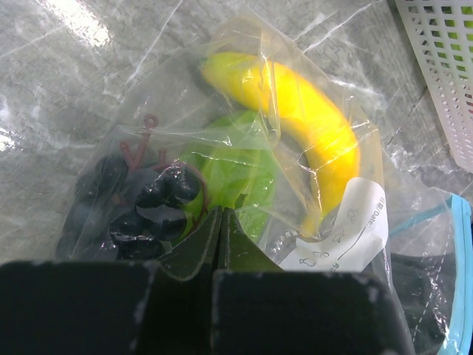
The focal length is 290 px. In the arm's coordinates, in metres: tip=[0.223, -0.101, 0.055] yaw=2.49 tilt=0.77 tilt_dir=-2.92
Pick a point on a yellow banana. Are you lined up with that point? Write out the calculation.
Yellow banana: at (268, 88)
Where the gripper would land if it went straight down: (187, 185)
Gap right in the image ≈ 0.040 m
Gap up in the image ≈ 0.062 m
Image right, in the arm's axes = (cos(yaw), sin(yaw)) = (cos(2.49), sin(2.49)) = (-0.795, 0.606)
Image up, in the arm's axes = (-sin(yaw), cos(yaw)) = (-0.606, -0.795)
Move = gap right × image right + gap up × image up = 0.040 × (-0.795, 0.606) + 0.062 × (-0.606, -0.795) = (-0.069, -0.025) m
Goal = tip + move = (0.223, -0.101) + (-0.069, -0.025) = (0.154, -0.126) m
Distance to move = √((-0.069)² + (-0.025)²) = 0.073 m
Lined up (within 0.02 m)? 0.073 ≥ 0.02, so no
